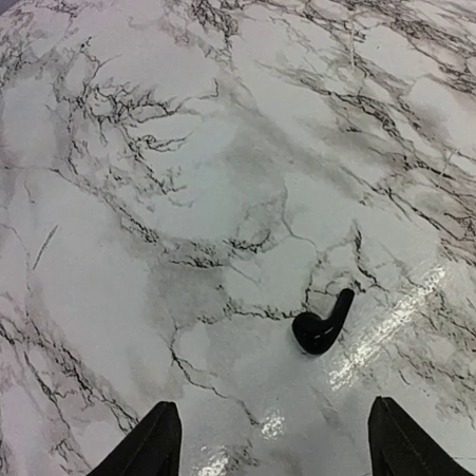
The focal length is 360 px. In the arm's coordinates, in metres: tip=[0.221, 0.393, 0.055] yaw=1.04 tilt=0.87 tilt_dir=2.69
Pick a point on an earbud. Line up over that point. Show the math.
Earbud: pixel (316, 334)
Going straight down, the gripper lands at: (287, 410)
Offset right in the picture ≈ 0.013 m
Offset up in the picture ≈ 0.030 m
Picture right, in the arm's axes = (cos(yaw), sin(yaw)) = (cos(1.04), sin(1.04)) = (0.506, 0.862)
Picture up, in the arm's axes = (-sin(yaw), cos(yaw)) = (-0.862, 0.506)
Move = offset right × picture right + offset up × picture up = 0.013 × (0.506, 0.862) + 0.030 × (-0.862, 0.506) = (-0.019, 0.026) m
Goal = tip + move = (0.221, 0.393) + (-0.019, 0.026) = (0.202, 0.419) m
Distance to move = √((-0.019)² + 0.026²) = 0.032 m
Lined up before moving (within 0.02 m)? 0.032 ≥ 0.02, so no
